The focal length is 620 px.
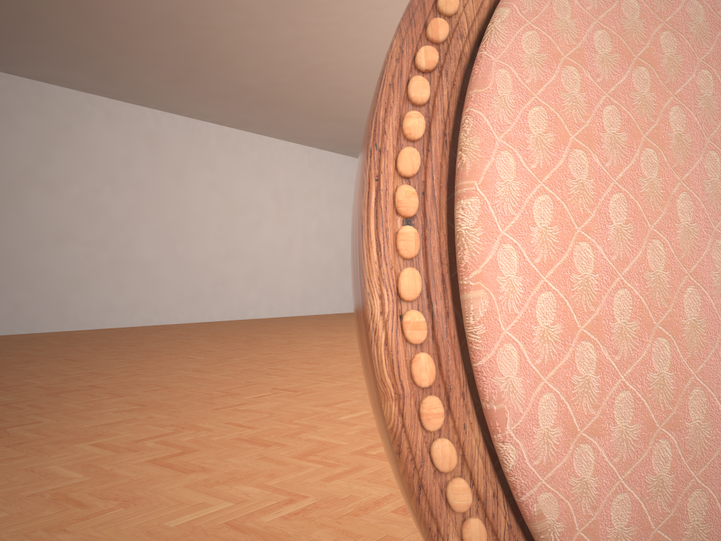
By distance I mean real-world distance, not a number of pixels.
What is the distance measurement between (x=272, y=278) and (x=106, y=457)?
11.3m

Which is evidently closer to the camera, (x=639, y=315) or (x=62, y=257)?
(x=639, y=315)

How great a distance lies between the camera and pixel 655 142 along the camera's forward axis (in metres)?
0.22

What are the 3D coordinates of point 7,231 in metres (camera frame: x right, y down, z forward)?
(-5.40, -0.71, 9.54)

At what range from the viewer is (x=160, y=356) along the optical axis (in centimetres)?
646

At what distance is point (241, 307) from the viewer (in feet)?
43.1

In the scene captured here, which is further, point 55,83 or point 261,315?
point 261,315

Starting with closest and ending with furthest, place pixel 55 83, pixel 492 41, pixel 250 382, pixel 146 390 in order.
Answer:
pixel 492 41 < pixel 146 390 < pixel 250 382 < pixel 55 83

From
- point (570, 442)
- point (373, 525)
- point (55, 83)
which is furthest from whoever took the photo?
point (55, 83)

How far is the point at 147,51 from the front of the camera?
8.71 metres

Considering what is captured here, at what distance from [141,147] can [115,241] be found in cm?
182

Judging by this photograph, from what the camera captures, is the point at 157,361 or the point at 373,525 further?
the point at 157,361

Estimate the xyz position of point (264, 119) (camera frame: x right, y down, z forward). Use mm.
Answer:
(-1901, -3138, 12350)

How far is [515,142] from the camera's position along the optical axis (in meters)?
0.21

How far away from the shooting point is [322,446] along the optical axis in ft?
9.15

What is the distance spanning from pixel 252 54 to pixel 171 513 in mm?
7974

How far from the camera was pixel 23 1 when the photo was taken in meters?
7.16

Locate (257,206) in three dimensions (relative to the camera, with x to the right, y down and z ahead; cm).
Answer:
(-223, -155, 1353)

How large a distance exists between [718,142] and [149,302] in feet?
39.1

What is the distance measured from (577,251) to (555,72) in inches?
2.5

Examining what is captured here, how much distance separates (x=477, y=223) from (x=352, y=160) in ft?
53.0

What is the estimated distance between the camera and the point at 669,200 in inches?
8.4

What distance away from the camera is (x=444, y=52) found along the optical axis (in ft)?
0.75
